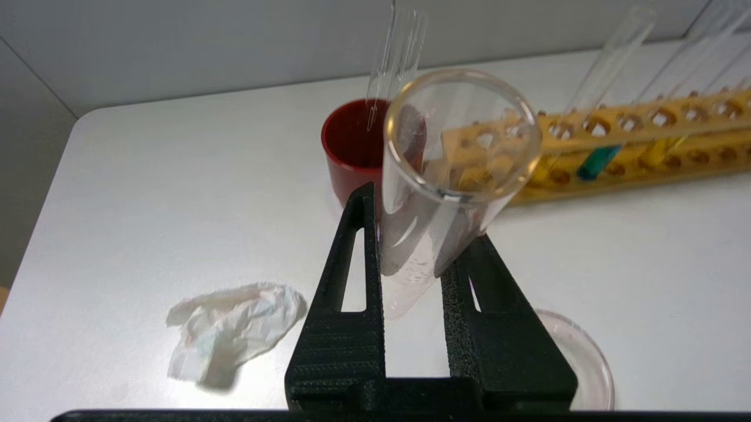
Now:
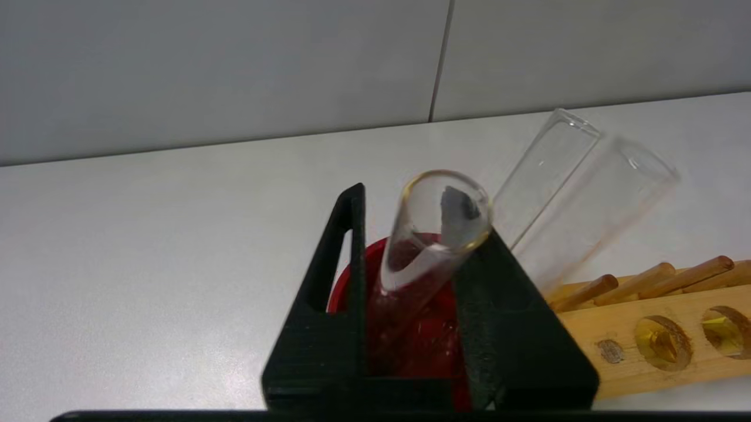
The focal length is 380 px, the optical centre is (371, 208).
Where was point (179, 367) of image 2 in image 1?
[234, 206]
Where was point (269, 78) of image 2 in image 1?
[286, 40]
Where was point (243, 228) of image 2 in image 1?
[270, 135]
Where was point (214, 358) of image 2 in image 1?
[255, 202]
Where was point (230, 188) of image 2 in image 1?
[261, 114]
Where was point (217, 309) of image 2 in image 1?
[256, 177]
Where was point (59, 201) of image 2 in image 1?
[150, 125]
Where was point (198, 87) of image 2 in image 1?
[242, 46]
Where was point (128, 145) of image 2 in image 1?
[193, 91]
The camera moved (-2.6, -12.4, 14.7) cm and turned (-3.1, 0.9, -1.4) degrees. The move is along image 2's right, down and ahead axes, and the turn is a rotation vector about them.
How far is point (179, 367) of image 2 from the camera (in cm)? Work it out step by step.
In image 1: (234, 206)
Lens distortion: small
With the camera's turn undone = (234, 206) rotated by (3.1, -0.9, 1.4) degrees = (227, 182)
Disparity in y = 182 - 367 = -185 px
Pixels from centre = 182 - 208 = -26 px
Depth = (focal length * move down - pixels from centre * move ahead) / disparity = (380 * (-12.4) - (-26) * 14.7) / (-185) = (-4712 - (-382.2)) / (-185) = -4329.8 / (-185) = 23.4 cm
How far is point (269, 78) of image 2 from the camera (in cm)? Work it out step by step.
In image 1: (286, 40)
Lens distortion: small
With the camera's turn undone = (286, 40) rotated by (3.1, -0.9, 1.4) degrees = (282, 12)
Disparity in y = 12 - 78 = -66 px
Pixels from centre = 12 - 208 = -196 px
Depth = (focal length * move down - pixels from centre * move ahead) / disparity = (380 * (-12.4) - (-196) * 14.7) / (-66) = (-4712 - (-2881.2)) / (-66) = -1830.8 / (-66) = 27.7 cm
